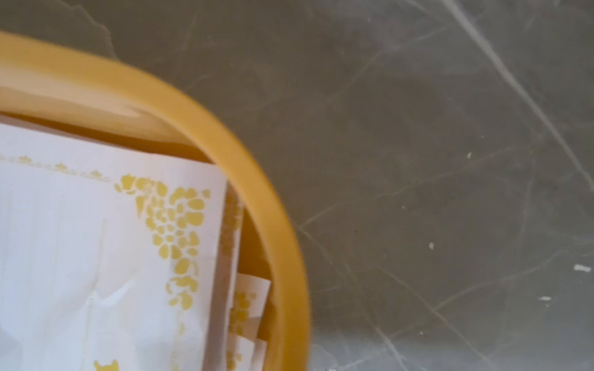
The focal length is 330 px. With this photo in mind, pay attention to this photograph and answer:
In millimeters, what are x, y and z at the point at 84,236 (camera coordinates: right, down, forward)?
(-69, 16, 113)

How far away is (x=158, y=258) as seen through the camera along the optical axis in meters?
0.12

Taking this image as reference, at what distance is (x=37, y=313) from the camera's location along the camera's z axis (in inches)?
4.46

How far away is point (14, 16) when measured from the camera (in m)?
0.14

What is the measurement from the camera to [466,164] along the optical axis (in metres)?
0.13

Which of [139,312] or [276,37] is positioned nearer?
[139,312]

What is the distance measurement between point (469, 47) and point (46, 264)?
0.544 ft

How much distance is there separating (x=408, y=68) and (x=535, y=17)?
50 mm

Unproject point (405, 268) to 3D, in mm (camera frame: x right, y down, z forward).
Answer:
(43, 31, 127)

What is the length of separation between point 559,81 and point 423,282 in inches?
3.44

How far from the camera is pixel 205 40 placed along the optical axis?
0.14 metres

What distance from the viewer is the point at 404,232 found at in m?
0.13

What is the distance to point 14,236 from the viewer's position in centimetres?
11.5

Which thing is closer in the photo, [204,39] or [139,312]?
[139,312]

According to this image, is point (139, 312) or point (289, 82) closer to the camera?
point (139, 312)

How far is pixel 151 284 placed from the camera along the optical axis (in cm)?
11.5

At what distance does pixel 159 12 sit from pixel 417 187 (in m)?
0.12
